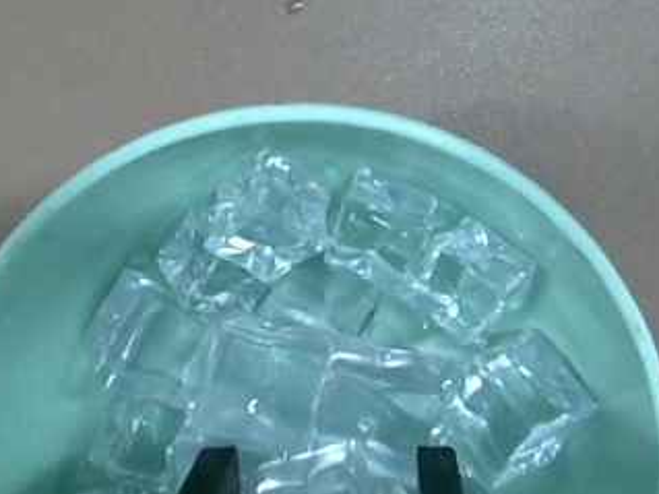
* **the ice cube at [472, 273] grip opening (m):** 0.022
